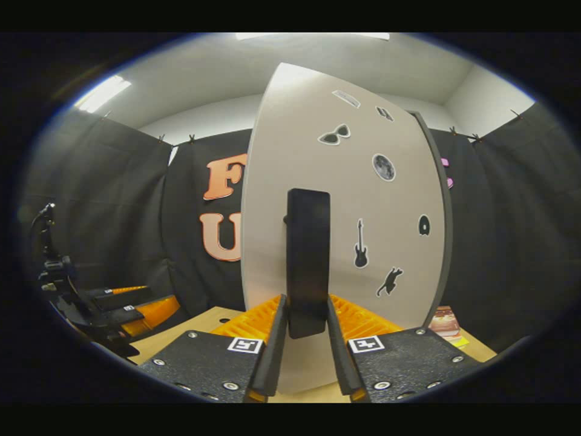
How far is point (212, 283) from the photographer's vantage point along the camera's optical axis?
3.378 feet

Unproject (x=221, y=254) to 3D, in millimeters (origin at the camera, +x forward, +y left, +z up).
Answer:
(1049, 385, -224)

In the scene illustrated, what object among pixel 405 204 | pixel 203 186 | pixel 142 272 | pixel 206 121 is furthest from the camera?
pixel 206 121

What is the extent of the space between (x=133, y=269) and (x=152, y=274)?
0.138 meters

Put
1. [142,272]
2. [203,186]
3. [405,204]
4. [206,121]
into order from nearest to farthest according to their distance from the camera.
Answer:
[405,204] < [142,272] < [203,186] < [206,121]

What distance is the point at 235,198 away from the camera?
3.507ft

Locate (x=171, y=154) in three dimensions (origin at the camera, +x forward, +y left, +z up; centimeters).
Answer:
(111.5, 80.1, 50.6)

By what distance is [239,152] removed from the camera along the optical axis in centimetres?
109.6

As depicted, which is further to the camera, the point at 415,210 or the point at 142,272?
the point at 142,272

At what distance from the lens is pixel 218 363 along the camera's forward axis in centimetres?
5.4

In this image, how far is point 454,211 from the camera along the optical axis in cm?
80.9

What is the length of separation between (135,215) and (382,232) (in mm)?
1191

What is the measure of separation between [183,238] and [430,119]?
95.81 inches

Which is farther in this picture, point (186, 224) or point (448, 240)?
point (186, 224)

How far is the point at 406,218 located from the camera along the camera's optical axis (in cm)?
25.2

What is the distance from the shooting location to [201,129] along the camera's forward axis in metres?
1.465

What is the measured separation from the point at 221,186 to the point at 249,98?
1.149 meters

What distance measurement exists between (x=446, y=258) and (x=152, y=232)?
1255 millimetres

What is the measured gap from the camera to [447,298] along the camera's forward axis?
0.737 m

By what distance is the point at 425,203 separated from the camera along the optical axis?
279 millimetres

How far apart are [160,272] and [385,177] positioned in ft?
3.946

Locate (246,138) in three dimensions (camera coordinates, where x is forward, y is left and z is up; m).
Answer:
(1.106, 0.269, 0.554)

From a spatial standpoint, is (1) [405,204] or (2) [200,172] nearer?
(1) [405,204]
